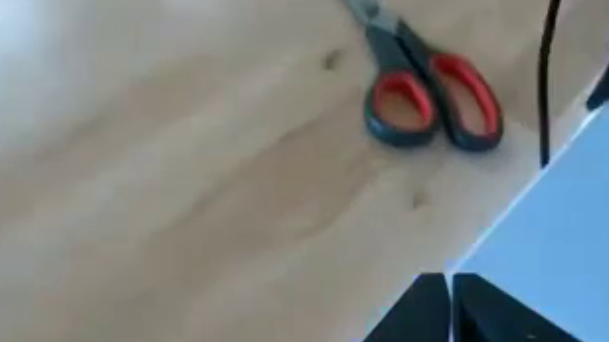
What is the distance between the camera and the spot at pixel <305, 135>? About 31.4 centimeters from the camera.
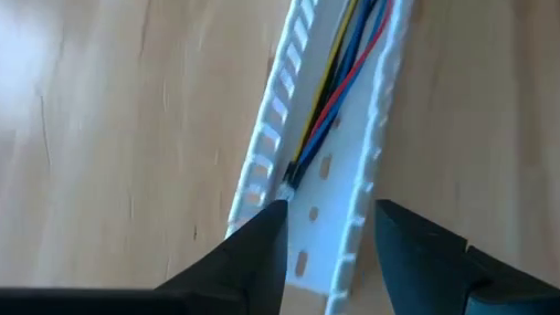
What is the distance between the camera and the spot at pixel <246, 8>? About 22.6 centimeters from the camera.
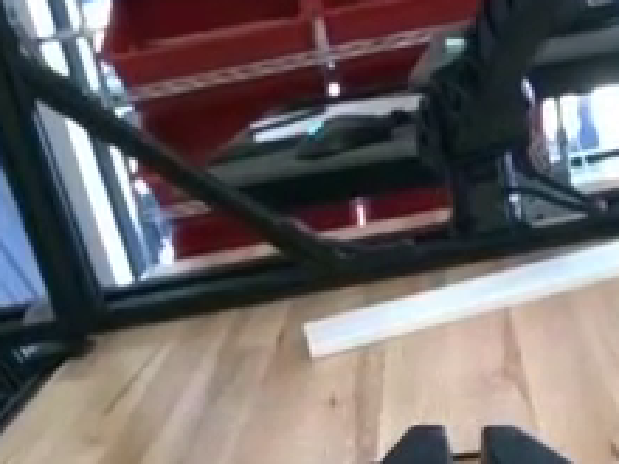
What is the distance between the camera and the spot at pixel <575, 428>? About 45.5 centimeters from the camera.
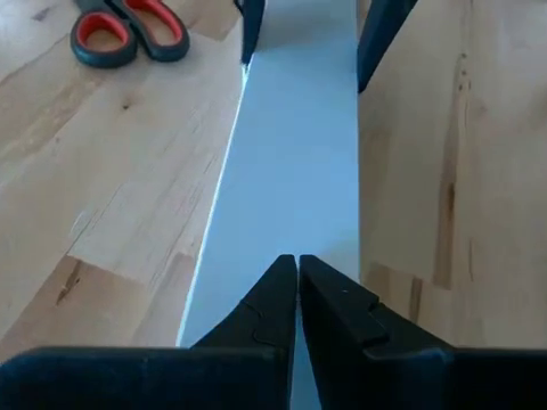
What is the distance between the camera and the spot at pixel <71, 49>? About 22.8 centimeters from the camera.
